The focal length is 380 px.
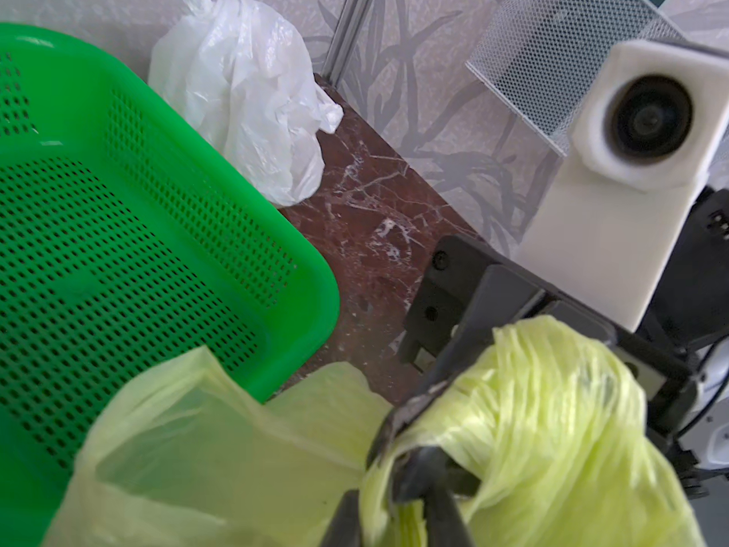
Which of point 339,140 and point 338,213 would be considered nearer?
point 338,213

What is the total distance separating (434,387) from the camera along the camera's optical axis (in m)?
0.09

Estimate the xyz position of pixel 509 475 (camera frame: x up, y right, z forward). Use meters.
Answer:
(-0.044, 0.034, 0.085)

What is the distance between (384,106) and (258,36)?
1.493ft

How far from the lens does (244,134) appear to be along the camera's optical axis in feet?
1.25

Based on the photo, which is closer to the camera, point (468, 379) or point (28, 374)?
point (468, 379)

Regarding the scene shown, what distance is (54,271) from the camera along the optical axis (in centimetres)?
35.6

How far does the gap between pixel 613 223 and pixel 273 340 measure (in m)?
0.34

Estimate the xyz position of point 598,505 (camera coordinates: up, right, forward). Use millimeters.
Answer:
(-54, 58, 89)

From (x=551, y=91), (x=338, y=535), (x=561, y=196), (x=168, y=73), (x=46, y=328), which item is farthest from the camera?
(x=551, y=91)

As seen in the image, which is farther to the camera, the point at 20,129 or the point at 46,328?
the point at 20,129

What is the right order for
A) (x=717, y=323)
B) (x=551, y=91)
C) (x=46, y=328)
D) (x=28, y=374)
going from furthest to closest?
1. (x=551, y=91)
2. (x=46, y=328)
3. (x=28, y=374)
4. (x=717, y=323)

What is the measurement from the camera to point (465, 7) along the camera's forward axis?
66.8 centimetres

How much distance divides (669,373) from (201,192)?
393 millimetres

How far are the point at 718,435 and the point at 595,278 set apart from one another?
35.3 cm

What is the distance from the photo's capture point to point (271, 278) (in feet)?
1.28

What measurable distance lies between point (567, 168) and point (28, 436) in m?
0.36

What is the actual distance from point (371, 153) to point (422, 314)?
1.912 ft

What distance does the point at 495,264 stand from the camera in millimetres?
133

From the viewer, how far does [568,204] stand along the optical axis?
0.411ft

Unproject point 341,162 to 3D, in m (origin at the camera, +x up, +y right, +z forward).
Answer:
(0.170, -0.035, 0.653)

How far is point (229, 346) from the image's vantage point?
0.38 metres

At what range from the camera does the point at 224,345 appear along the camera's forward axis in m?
0.38
